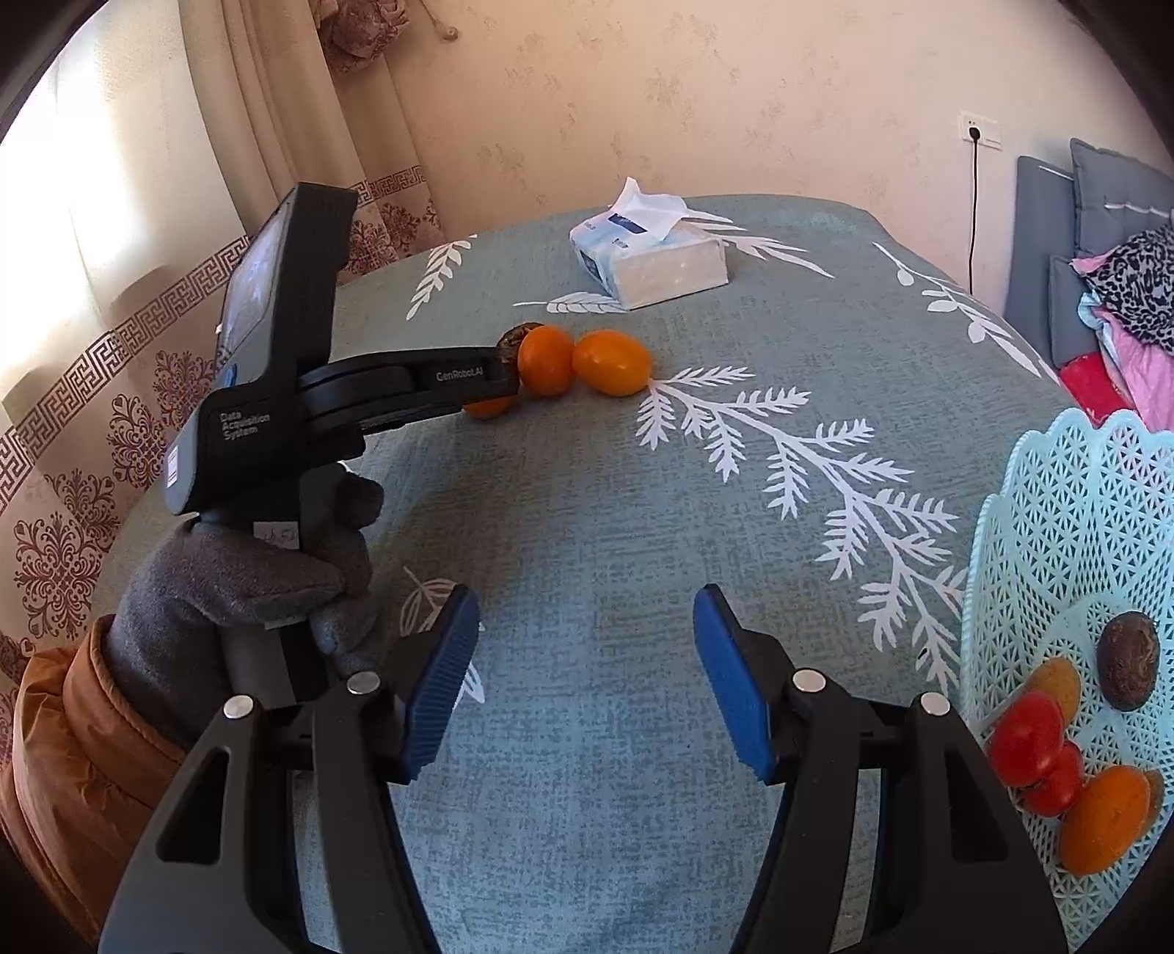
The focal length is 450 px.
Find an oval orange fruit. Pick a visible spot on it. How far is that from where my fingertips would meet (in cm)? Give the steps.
Where the fingertips would meet: pixel (585, 606), depth ≈ 12.9 cm
Oval orange fruit: pixel (613, 362), depth ≈ 23.6 cm
Forward = object depth - fingertip depth = 23.6 - 12.9 = 10.7 cm
Right of the fingertips ≈ 1.6 cm
Down from the fingertips ≈ -10.0 cm
Distance = √(forward² + right² + down²) = √(10.7² + 1.6² + (-10.0)²) = 14.7 cm
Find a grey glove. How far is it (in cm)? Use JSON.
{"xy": [210, 577], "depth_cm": 9.6}
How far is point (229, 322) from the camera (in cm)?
13.8
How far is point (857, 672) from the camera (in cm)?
12.2
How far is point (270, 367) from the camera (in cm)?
11.0
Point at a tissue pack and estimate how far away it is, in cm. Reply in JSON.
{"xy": [637, 246], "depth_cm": 29.3}
